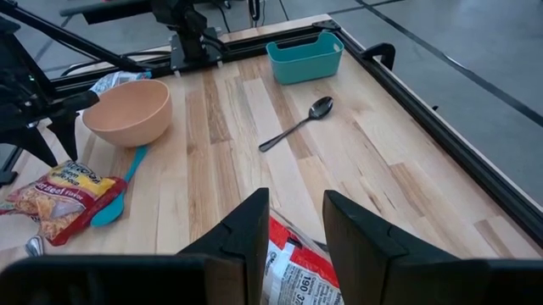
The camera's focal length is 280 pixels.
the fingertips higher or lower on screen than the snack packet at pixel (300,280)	higher
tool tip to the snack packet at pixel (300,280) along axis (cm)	6.3
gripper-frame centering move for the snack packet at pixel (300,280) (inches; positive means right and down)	[0.4, 4.1]
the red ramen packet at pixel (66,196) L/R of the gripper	left
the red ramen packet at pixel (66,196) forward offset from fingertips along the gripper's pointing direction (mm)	239
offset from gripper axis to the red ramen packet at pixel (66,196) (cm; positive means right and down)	[-29.7, 13.3]
